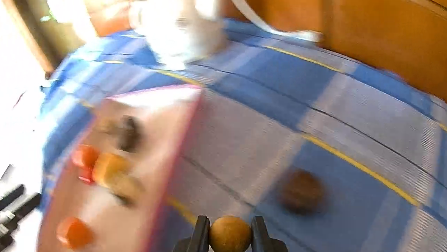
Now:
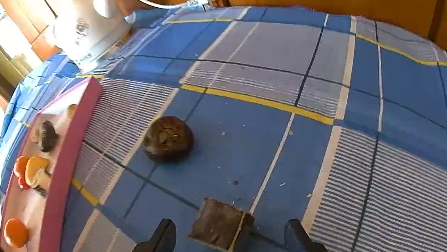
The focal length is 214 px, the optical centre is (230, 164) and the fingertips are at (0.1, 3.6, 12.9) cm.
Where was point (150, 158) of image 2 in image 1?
[276, 203]
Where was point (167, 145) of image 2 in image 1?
[298, 196]
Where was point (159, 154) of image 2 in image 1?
[289, 202]
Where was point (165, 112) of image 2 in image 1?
[283, 156]
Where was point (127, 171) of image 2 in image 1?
[249, 208]
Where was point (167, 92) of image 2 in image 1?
[285, 134]
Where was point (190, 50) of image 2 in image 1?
[302, 92]
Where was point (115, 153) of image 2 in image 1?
[227, 183]
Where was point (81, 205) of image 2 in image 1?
[180, 228]
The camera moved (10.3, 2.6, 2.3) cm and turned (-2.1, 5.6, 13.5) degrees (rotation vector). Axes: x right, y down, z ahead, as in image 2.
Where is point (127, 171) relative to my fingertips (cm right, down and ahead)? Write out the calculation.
Same point in image 1: (249, 208)
Lens distortion: too large to triangulate
Estimated depth ≈ 18.9 cm
Right of the camera ≈ -9.8 cm
Down from the camera ≈ 0.6 cm
From the fingertips = (right, down, depth) − fingertips = (-9.8, 0.6, 18.9) − (0.1, 3.6, 12.9) = (-9.9, -3.0, 6.0) cm
Would the fingertips close on that exact spot? no
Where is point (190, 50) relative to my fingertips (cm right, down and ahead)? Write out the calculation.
Same point in image 1: (302, 92)
Lens distortion: too large to triangulate
Estimated depth ≈ 25.9 cm
Right of the camera ≈ -5.5 cm
Down from the camera ≈ -15.6 cm
From the fingertips = (right, down, depth) − fingertips = (-5.5, -15.6, 25.9) − (0.1, 3.6, 12.9) = (-5.6, -19.2, 13.0) cm
Would the fingertips close on that exact spot? no
